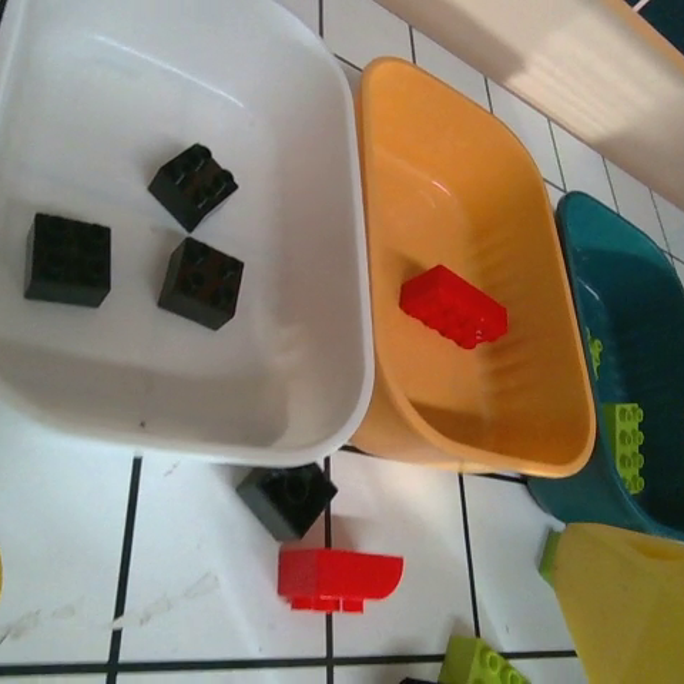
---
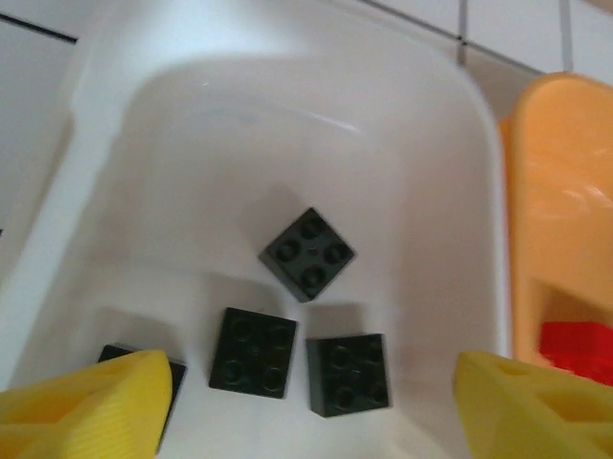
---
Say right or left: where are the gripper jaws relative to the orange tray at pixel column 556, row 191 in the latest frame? left
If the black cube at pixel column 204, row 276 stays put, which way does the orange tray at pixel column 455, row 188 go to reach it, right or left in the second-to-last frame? left
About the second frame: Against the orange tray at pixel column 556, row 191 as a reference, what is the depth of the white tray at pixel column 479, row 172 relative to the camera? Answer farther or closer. closer
